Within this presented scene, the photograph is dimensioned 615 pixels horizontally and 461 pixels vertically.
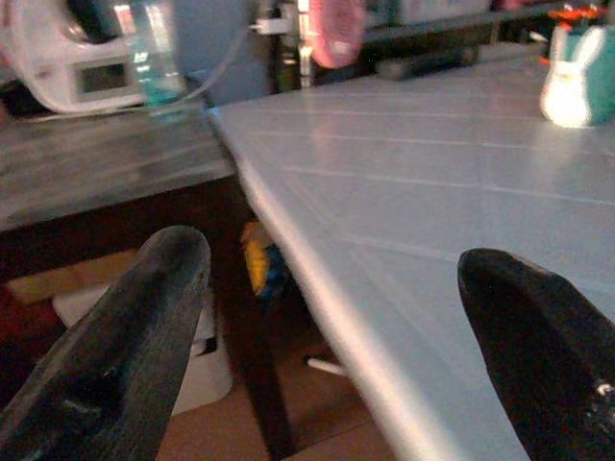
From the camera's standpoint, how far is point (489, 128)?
44.5 centimetres

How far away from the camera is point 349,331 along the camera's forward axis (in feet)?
0.674

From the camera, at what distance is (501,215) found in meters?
0.285

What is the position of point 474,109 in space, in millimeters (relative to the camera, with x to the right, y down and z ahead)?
(217, -153, 509)

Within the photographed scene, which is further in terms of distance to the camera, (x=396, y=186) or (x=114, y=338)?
(x=396, y=186)

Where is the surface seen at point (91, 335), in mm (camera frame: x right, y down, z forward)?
(-34, 17, 61)

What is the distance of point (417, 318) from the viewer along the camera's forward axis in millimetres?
205

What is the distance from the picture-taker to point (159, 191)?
452 mm

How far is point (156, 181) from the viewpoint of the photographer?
0.450m

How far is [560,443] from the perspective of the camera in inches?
2.52

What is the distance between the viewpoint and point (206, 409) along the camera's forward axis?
3.185 feet

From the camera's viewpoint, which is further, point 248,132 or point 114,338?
point 248,132

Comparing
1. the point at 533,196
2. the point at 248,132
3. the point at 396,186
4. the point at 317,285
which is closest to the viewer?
the point at 317,285

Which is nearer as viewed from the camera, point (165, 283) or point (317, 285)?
point (165, 283)

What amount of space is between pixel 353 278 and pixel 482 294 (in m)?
0.154

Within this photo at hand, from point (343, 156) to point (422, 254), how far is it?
0.200m

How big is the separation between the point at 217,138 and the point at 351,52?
1.077ft

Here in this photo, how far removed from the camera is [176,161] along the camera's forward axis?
48.9 cm

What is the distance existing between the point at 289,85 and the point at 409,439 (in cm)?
80.8

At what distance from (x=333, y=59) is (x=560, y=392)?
71.3 centimetres

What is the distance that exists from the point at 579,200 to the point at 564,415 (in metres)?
0.284

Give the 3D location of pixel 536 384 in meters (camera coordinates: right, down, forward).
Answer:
(0.041, 0.029, 0.069)

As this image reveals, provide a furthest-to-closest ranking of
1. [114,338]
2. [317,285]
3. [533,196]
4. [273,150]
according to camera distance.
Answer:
1. [273,150]
2. [533,196]
3. [317,285]
4. [114,338]
